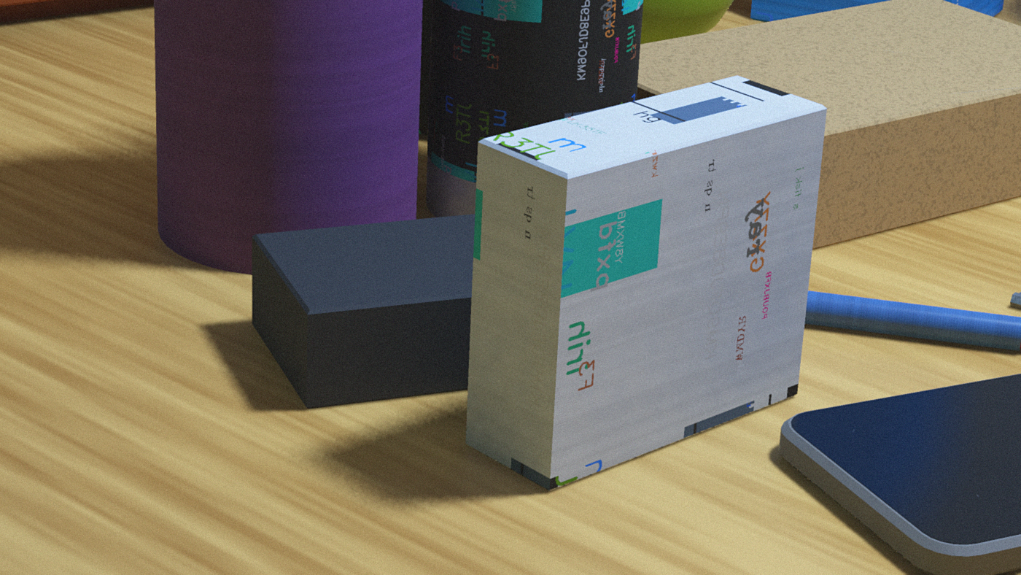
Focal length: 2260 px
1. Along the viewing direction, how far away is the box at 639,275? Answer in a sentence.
It's about 48.2 centimeters away.
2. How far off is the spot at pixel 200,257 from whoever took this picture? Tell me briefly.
About 59.4 centimeters.
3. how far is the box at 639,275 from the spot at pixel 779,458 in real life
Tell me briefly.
Roughly 5.7 centimeters in a straight line.
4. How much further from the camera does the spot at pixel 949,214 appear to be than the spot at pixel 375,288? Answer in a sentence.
It's 13.3 centimeters farther away.
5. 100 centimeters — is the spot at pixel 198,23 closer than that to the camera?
yes
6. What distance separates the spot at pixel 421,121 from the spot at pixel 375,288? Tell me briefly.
Estimated: 17.7 centimeters.
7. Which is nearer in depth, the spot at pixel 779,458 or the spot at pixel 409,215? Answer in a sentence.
The spot at pixel 779,458 sits closer.
